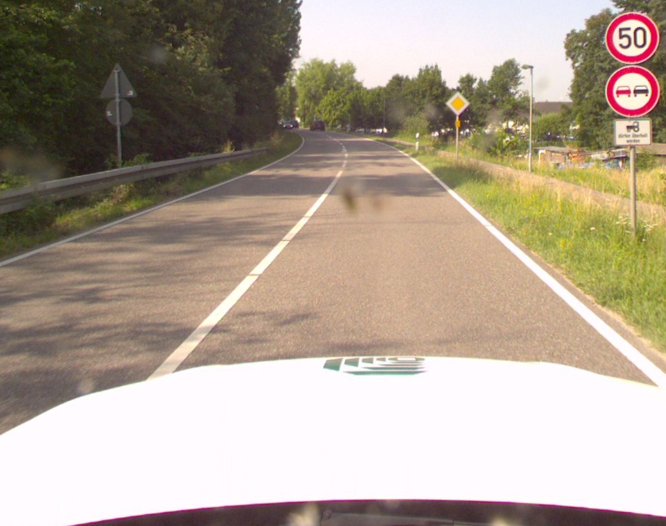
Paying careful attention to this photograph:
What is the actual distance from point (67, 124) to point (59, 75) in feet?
17.8

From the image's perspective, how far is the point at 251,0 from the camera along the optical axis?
137 ft

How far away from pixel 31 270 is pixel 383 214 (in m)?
5.84

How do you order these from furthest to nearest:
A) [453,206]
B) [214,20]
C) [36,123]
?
[214,20], [36,123], [453,206]

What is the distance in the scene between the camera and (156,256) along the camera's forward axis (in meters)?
7.97

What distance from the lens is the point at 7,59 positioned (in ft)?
57.5

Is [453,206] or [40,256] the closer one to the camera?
[40,256]

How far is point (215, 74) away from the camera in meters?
35.0

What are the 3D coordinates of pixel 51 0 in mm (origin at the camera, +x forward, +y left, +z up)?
(21049, 9965, 9048)

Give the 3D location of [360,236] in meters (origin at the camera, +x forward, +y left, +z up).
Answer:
(9.10, -0.42, 0.40)

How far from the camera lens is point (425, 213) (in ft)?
37.0

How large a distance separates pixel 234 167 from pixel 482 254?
15061 millimetres

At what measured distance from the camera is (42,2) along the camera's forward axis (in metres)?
21.7

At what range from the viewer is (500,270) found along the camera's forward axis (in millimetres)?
6906

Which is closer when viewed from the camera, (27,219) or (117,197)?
(27,219)

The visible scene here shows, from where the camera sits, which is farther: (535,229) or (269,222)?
(269,222)

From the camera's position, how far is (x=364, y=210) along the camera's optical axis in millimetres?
11814

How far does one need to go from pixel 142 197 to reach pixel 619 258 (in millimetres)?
9600

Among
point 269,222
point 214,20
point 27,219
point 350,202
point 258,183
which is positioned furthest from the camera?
point 214,20

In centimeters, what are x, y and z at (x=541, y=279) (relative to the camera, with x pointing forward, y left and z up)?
(655, -217, -16)

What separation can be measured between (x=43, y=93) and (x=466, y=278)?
15.4 m

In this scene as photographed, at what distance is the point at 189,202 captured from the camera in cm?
1357

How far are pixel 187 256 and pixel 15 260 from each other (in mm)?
2050
